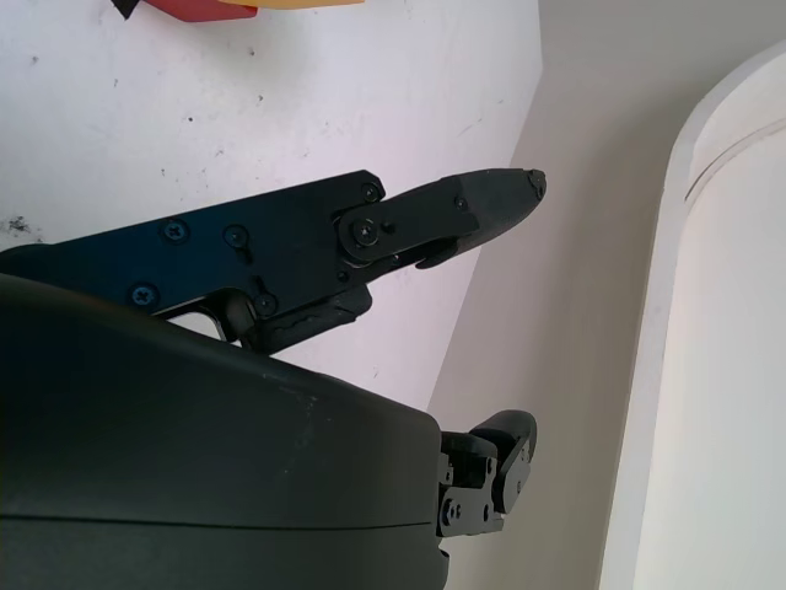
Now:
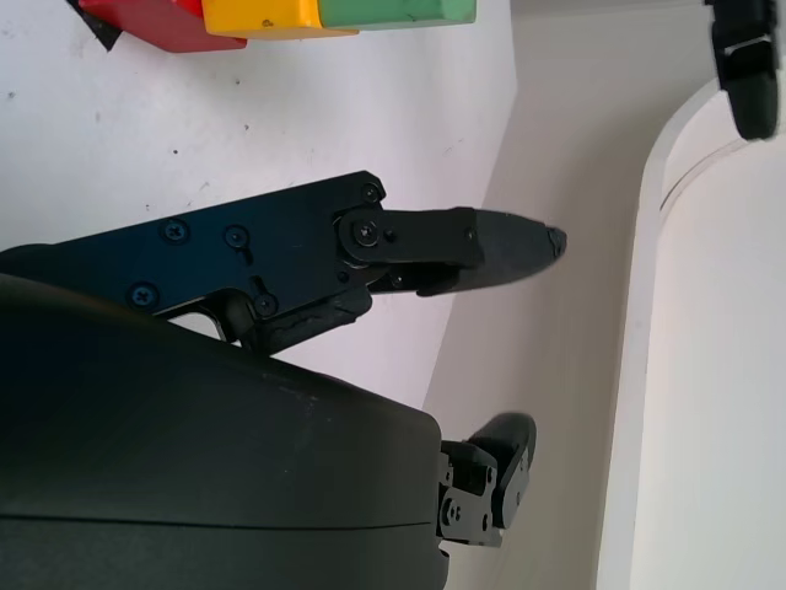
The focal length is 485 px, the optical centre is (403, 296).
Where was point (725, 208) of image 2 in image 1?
[756, 194]
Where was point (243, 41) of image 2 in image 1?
[254, 9]
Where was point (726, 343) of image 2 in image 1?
[749, 333]
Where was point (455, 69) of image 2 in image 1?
[477, 46]
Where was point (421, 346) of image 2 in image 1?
[436, 324]
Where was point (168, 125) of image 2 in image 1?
[183, 93]
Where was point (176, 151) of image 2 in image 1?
[191, 119]
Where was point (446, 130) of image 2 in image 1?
[466, 109]
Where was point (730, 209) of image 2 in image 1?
[761, 196]
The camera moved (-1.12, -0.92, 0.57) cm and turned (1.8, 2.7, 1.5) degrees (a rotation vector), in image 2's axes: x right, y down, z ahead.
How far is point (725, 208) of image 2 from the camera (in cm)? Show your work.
In image 1: (756, 194)
Lens distortion: small
Corrected for the turn = (756, 194) rotated by (-1.8, -2.7, -1.5) degrees = (718, 204)
Disparity in x = 718 - 725 = -7 px, too small to triangulate
Estimated depth ≈ 101.3 cm
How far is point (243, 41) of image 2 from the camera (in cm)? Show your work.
In image 1: (254, 9)
Lens distortion: small
Corrected for the turn = (254, 9) rotated by (-1.8, -2.7, -1.5) degrees = (224, 29)
Disparity in x = 224 - 243 = -19 px
Pixels from centre = 224 - 403 = -179 px
Depth = (focal length · move right - pixels from centre · move ahead) / disparity = (485 · (-1.12) - (-179) · 0.57) / (-19) = (-543.2 - (-102.03)) / (-19) = -441.17 / (-19) = 23.2 cm
